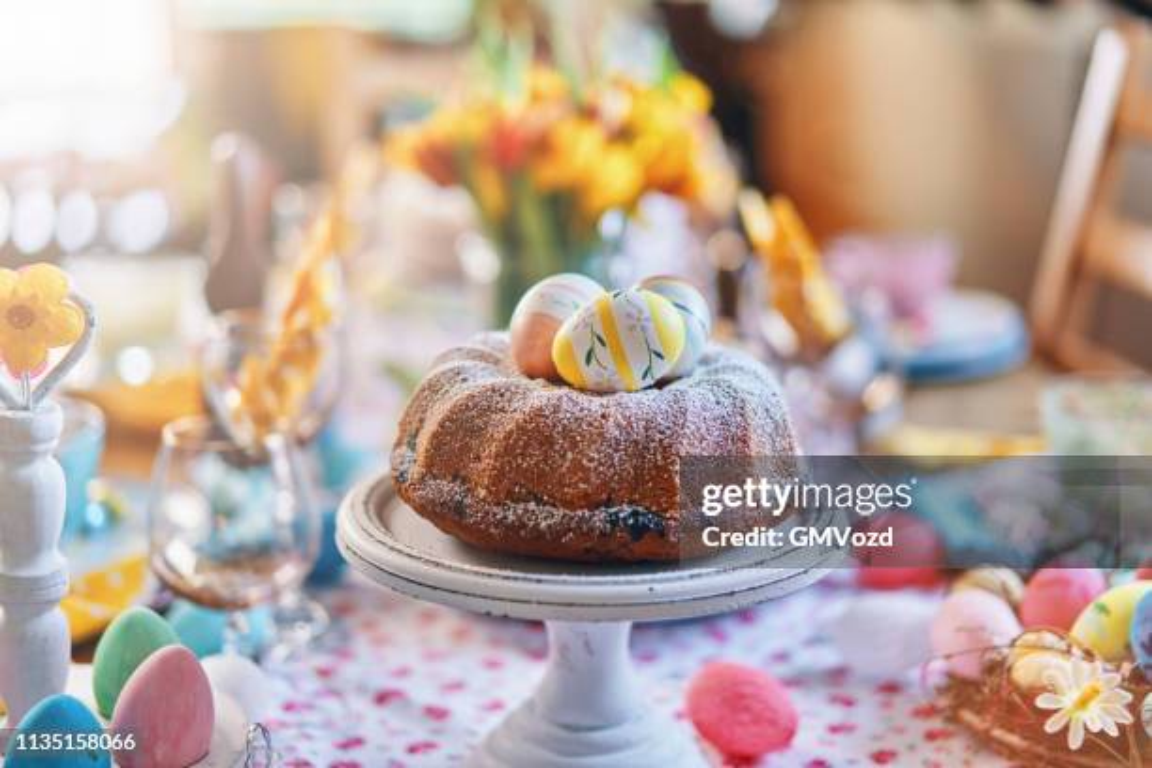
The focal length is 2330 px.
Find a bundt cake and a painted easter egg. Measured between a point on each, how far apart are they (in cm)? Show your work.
Bundt cake: at (580, 454), depth ≈ 124.5 cm
Painted easter egg: at (620, 341), depth ≈ 127.7 cm
Difference across the image ≈ 6.5 cm
Depth difference = 127.7 - 124.5 = 3.2 cm
Total distance = √(difference across the image² + depth difference²) = √(6.5² + 3.2²) = 7.2 cm
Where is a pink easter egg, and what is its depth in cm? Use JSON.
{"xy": [740, 710], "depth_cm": 136.3}
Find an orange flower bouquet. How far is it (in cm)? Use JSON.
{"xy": [567, 162], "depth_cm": 185.3}
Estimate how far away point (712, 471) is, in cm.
126.1
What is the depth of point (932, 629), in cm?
143.7
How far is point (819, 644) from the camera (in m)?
1.530
